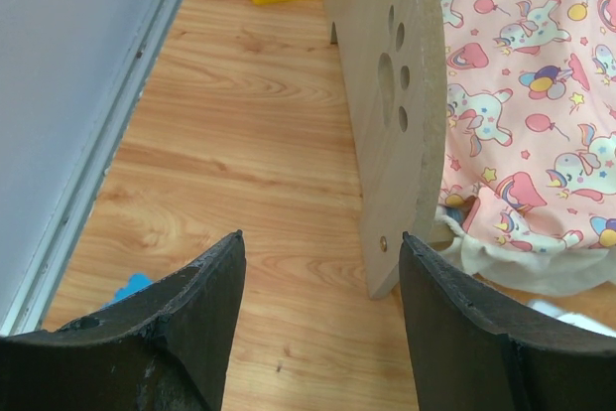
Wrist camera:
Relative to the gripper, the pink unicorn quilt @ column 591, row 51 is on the right.
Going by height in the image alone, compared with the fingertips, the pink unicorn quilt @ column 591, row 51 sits higher.
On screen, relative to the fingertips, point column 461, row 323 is lower.
